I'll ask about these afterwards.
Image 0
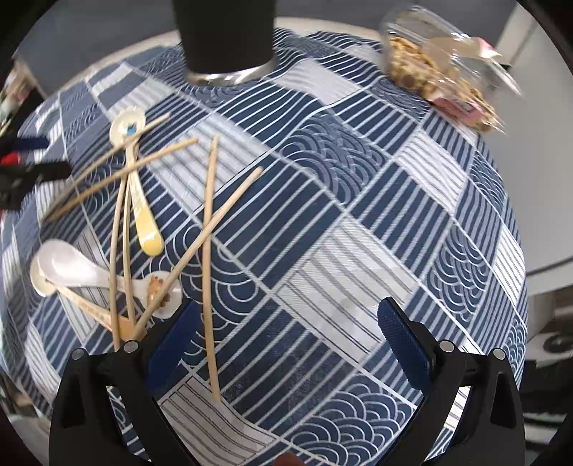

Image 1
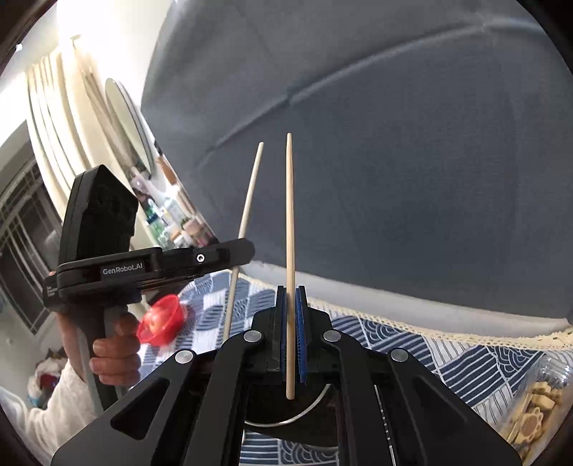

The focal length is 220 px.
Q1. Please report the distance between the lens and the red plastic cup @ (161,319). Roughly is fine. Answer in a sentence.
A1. In this image, the depth of the red plastic cup @ (161,319) is roughly 0.47 m.

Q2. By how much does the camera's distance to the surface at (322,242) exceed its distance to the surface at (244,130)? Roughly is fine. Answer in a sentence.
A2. Taking the surface at (244,130) as the reference, the surface at (322,242) is farther away by 0.06 m.

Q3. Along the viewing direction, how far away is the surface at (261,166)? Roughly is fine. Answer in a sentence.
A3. The camera's distance to the surface at (261,166) comes out to 0.32 m.

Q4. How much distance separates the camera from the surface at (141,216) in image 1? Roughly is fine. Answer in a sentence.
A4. The camera sees the surface at (141,216) in image 1 at a depth of 1.12 m.

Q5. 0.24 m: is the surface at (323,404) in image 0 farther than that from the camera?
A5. nope

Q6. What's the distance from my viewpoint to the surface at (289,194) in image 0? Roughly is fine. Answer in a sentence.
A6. The surface at (289,194) in image 0 is at a depth of 0.15 m.

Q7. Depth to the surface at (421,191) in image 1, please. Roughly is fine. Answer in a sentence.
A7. The surface at (421,191) in image 1 sits 0.18 m from the camera.

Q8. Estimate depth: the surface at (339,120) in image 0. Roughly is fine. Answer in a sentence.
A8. From the lens, the surface at (339,120) in image 0 is about 0.17 m away.

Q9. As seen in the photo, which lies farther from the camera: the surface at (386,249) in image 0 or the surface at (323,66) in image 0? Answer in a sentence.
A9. Of the surface at (386,249) in image 0 and the surface at (323,66) in image 0, the one with the larger depth is the surface at (323,66) in image 0.

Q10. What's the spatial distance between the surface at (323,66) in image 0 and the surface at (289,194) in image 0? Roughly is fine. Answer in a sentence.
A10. distance from the surface at (323,66) in image 0 to the surface at (289,194) in image 0 is roughly 0.19 m

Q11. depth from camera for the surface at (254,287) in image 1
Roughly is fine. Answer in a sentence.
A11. Judging by eye, the surface at (254,287) in image 1 is 0.52 m from the camera.

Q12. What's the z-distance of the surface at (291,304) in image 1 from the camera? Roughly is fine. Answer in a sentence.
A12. The picture puts the surface at (291,304) in image 1 at a depth of 0.12 m.

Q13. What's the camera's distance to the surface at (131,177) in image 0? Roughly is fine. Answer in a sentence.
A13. The camera depth at the surface at (131,177) in image 0 is 0.14 m.

